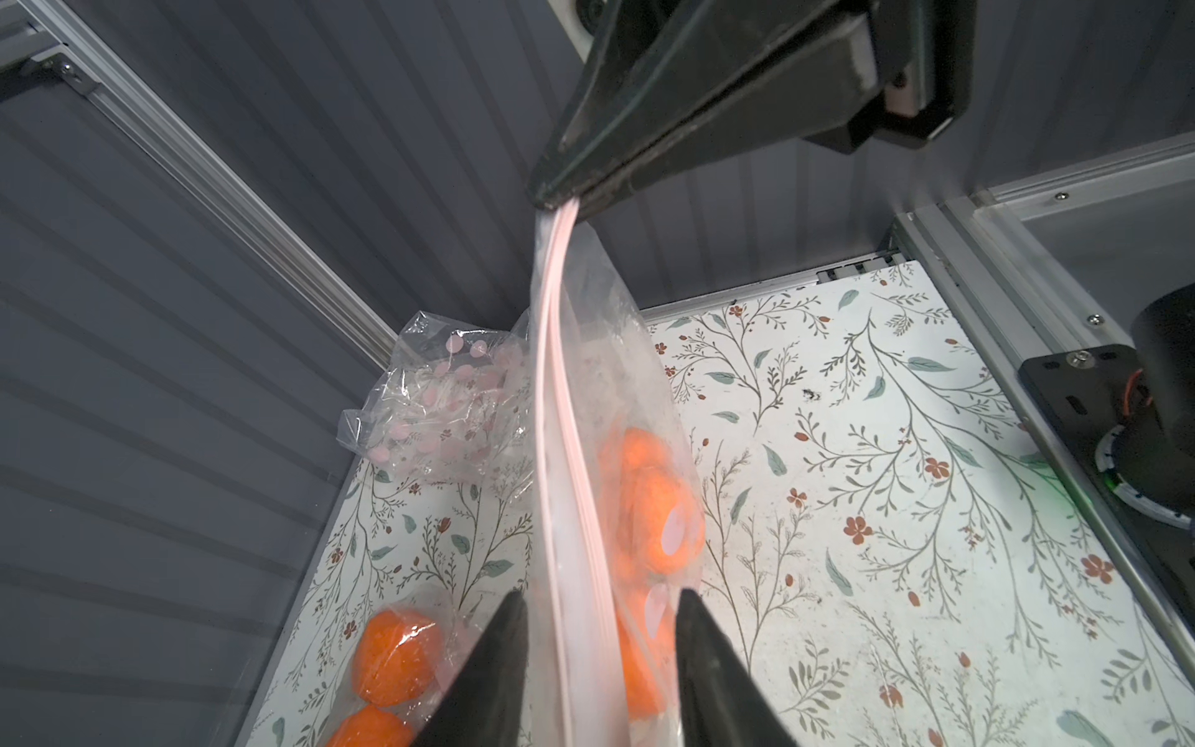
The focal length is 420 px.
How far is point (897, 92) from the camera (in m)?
0.111
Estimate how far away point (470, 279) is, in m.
0.584
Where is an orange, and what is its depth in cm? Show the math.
Position in the image: (400, 647)
Edges: (358, 646), (434, 670)
Span in the image = √((434 − 358)² + (670 − 646)²) = 80 px
Actual span ≈ 6.5 cm
Distance = focal length × actual span ÷ span in the image = 420 × 6.5 ÷ 80 = 34.1 cm
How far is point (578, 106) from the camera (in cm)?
11.1
